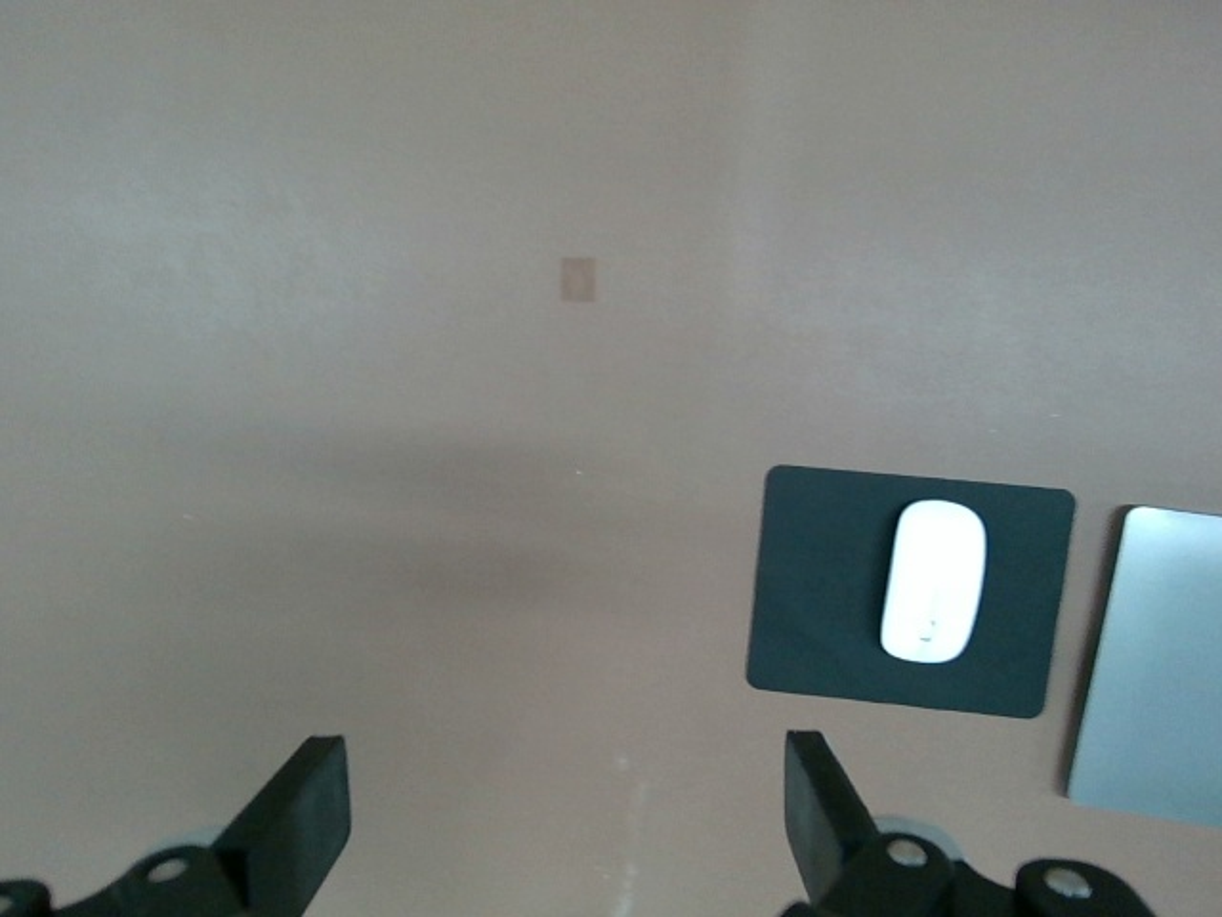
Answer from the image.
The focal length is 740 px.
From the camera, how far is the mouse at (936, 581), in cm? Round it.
around 50 centimetres

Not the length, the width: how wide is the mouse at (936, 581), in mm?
around 63 millimetres

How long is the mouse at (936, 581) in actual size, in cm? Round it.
around 11 centimetres

